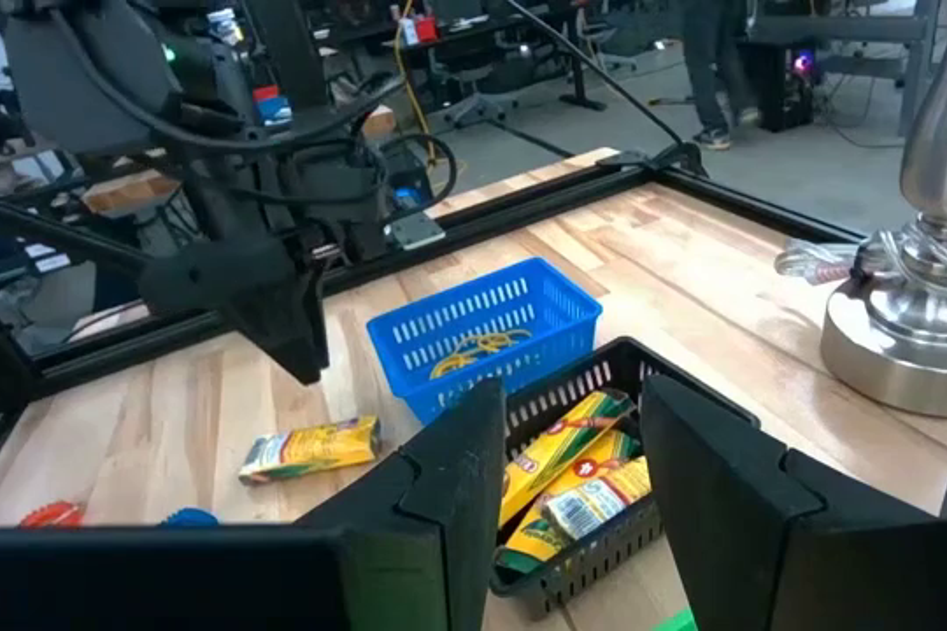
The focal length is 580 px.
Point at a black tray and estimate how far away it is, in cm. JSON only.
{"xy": [616, 367], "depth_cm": 36.7}
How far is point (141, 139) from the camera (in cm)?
24.5
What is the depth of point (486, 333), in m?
0.483
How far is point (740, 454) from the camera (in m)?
0.072
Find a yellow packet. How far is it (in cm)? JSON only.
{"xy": [290, 454], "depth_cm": 39.3}
